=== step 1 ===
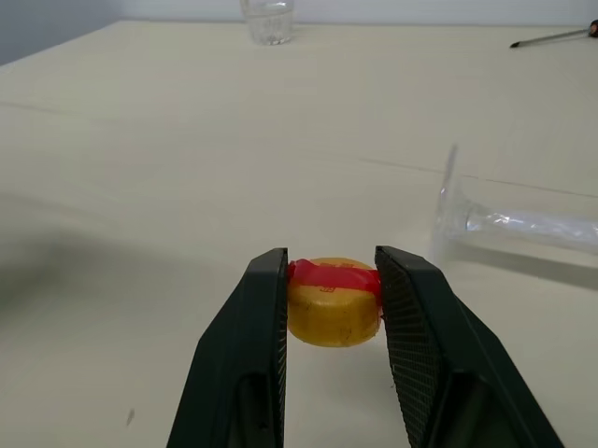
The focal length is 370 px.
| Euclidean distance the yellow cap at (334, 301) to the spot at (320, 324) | 7 mm |
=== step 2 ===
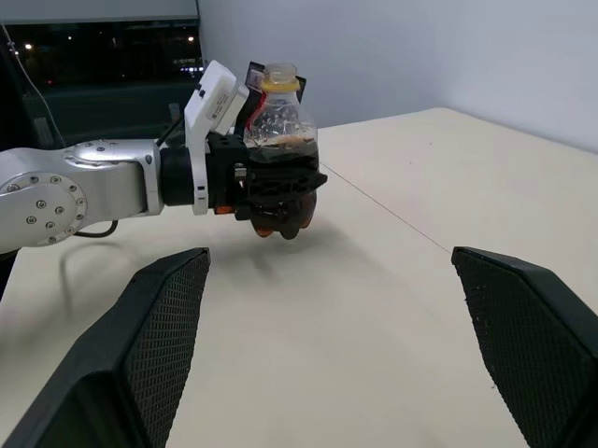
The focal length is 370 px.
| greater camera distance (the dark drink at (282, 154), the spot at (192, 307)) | The dark drink at (282, 154) |
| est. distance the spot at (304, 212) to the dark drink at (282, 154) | 67 mm |
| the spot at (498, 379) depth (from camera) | 81 mm |
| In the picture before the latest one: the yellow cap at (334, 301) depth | 87 mm |
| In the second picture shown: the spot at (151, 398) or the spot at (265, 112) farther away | The spot at (265, 112) |
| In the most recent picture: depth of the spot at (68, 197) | 254 mm |
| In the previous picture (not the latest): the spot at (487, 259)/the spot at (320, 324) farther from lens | The spot at (487, 259) |
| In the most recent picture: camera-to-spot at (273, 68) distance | 311 mm |
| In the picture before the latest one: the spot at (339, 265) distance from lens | 98 mm |
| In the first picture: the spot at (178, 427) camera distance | 52 mm |
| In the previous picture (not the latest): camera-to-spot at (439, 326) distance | 64 mm |
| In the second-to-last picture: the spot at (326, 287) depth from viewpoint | 90 mm |
